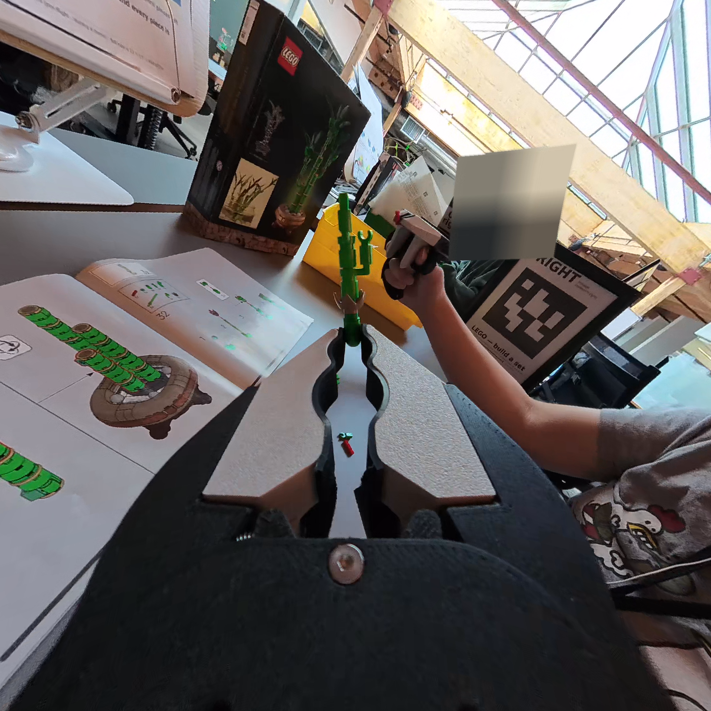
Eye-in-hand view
Quick one: depth of pixel (23, 115)? -> Around 32.5 cm.
whats closer to the camera the open instruction booklet at (153, 347) or the green bamboo stalk at (350, 265) -> The green bamboo stalk.
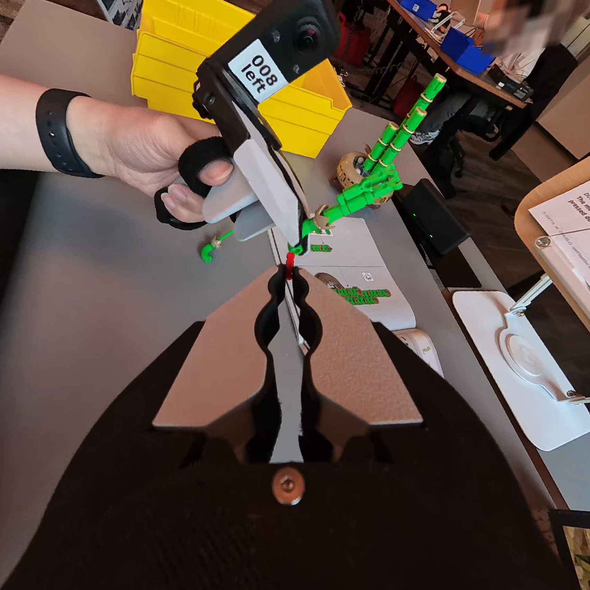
Quick one: depth of pixel (191, 195)? -> Around 21.2 cm.
whats closer to the camera pixel (264, 409) or pixel (75, 424) -> Pixel (264, 409).
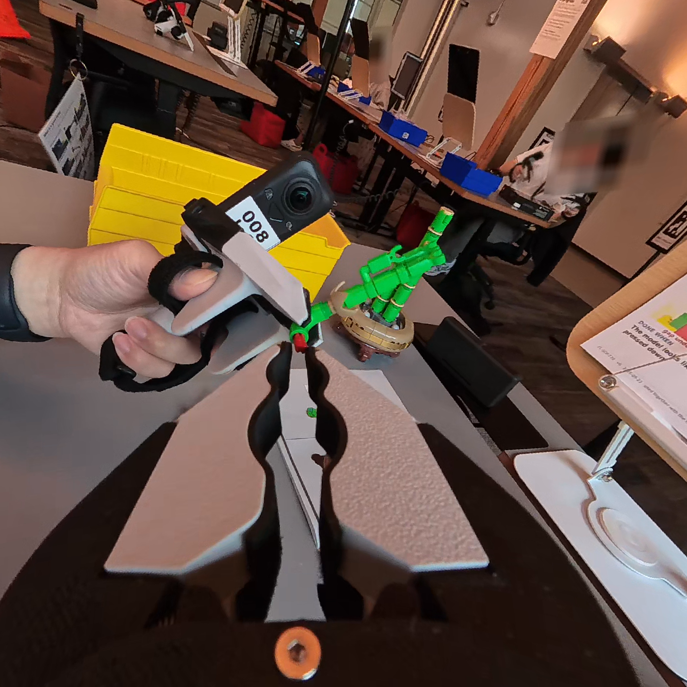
Quick one: depth of pixel (429, 537)? -> Around 6.7 cm.
whats closer to the camera pixel (16, 233) or the stalk at (381, 280) -> The stalk at (381, 280).
